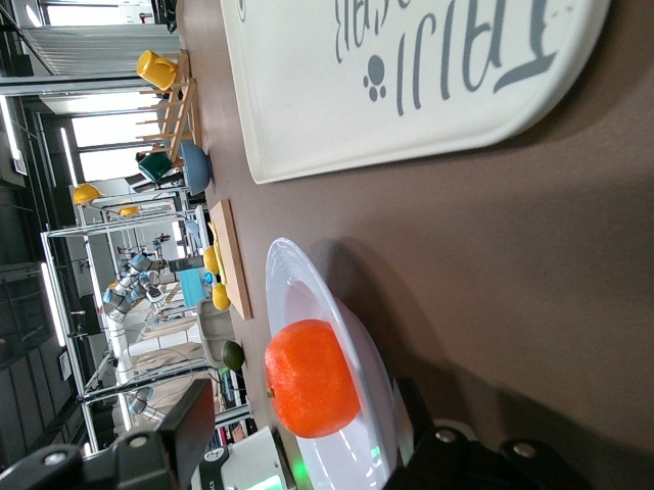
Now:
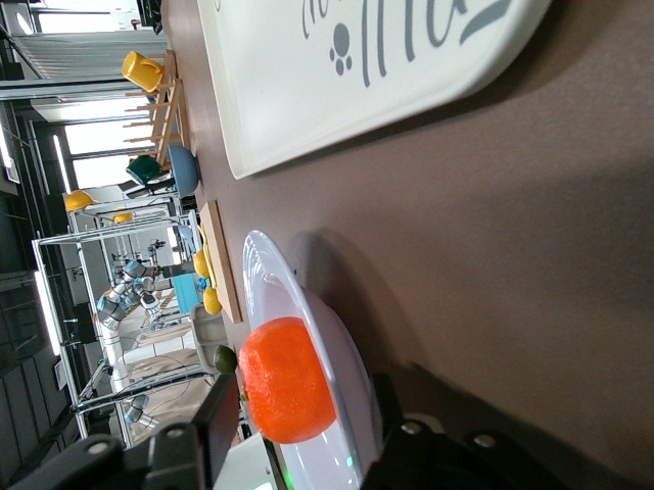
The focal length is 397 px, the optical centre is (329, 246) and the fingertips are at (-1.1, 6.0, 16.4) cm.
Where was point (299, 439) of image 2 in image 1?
[322, 434]
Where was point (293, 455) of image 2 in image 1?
[310, 449]
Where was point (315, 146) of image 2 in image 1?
[344, 166]
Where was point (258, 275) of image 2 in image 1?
[282, 279]
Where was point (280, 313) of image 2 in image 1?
[302, 316]
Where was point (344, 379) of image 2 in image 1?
[372, 380]
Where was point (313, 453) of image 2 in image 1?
[330, 448]
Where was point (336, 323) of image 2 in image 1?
[358, 325]
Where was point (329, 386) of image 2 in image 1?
[356, 386]
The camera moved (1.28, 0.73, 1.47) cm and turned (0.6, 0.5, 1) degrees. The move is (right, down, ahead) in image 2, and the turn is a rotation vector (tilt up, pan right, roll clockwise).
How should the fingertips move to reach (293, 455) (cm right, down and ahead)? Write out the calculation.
Same point in image 1: (310, 449)
Lens distortion: small
Without the rotation = (310, 449) rotated by (-0.6, -0.5, -1) degrees = (310, 455)
Parallax in x = 310 - 293 = 17 px
Pixels from centre = 310 - 329 = -19 px
Depth = (focal length * move right - pixels from centre * move ahead) / parallax = (397 * 1.28 - (-19) * 1.47) / 17 = (508.16 - (-27.93)) / 17 = 536.09 / 17 = 31.5 cm
Right of the camera: about -2.9 cm
Down from the camera: about 16.8 cm
Offset = (right, down, depth) - fingertips = (-2.9, 16.8, 31.5) - (-1.1, 6.0, 16.4) = (-1.8, 10.8, 15.1) cm
Between the fingers? no
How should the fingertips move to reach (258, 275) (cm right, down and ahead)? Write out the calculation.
Same point in image 1: (282, 279)
Lens distortion: small
Without the rotation = (282, 279) rotated by (-0.6, -0.5, -1) degrees = (279, 284)
Parallax in x = 279 - 258 = 21 px
Pixels from centre = 279 - 329 = -50 px
Depth = (focal length * move right - pixels from centre * move ahead) / parallax = (397 * 1.28 - (-50) * 1.47) / 21 = (508.16 - (-73.5)) / 21 = 581.66 / 21 = 27.7 cm
Right of the camera = (x - centre x) * depth / focal length = (258 - 329) * 27.7 / 397 = -5.0 cm
Down from the camera = (y - centre y) * depth / focal length = (275 - 246) * 27.7 / 397 = 2.0 cm
Offset = (right, down, depth) - fingertips = (-5.0, 2.0, 27.7) - (-1.1, 6.0, 16.4) = (-3.9, -4.0, 11.3) cm
Between the fingers? no
